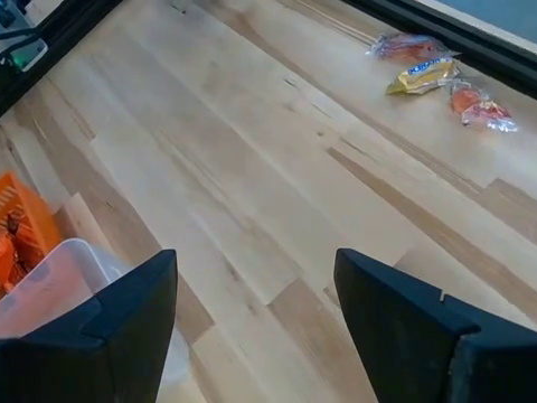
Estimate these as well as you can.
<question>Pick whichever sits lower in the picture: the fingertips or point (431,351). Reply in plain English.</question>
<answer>Point (431,351) is lower in the picture.</answer>
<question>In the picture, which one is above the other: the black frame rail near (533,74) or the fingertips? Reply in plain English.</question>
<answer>In the picture, the black frame rail near (533,74) is above the fingertips.</answer>
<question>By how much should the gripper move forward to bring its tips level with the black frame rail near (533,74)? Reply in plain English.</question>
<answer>Counting only the direction the gripper points, the black frame rail near (533,74) is ahead of the jaw tips by 20.8 centimetres.</answer>
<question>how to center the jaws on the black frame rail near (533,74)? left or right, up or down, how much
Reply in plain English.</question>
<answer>Aligning the claw with the black frame rail near (533,74) in the gripper's own frame takes 22.9 centimetres to the right and 5.1 centimetres up.</answer>
